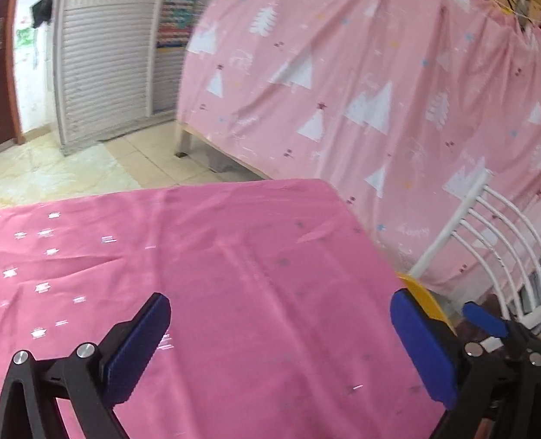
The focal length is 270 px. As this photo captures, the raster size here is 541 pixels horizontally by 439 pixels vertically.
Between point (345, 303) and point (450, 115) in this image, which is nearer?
point (345, 303)

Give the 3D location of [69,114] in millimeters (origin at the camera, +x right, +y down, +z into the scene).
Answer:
(-1366, -705, 1307)

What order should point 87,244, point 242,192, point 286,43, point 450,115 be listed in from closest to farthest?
1. point 87,244
2. point 242,192
3. point 450,115
4. point 286,43

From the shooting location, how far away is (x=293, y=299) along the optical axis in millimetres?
233

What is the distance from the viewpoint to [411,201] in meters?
0.974

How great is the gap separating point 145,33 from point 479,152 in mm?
2102

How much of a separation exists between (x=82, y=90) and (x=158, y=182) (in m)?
0.895

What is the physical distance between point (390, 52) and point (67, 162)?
1975 millimetres

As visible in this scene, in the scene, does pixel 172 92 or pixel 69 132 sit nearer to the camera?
pixel 69 132

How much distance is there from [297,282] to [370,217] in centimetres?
88.7

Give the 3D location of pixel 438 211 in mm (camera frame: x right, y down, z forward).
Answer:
(697, -34, 951)

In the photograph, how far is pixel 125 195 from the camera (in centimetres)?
27.8

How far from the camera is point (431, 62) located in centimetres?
73.9

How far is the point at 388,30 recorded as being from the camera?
0.790 metres

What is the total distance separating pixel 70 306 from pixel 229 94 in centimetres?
129.5

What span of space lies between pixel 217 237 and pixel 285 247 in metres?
0.071

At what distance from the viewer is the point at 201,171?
5.340 feet

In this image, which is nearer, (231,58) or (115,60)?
(231,58)

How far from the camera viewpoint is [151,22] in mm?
1351

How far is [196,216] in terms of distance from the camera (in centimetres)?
28.2

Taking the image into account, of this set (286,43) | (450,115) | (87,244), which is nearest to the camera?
(87,244)

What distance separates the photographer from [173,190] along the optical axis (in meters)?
0.302

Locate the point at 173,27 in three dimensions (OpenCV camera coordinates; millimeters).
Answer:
(-758, -1466, 1549)
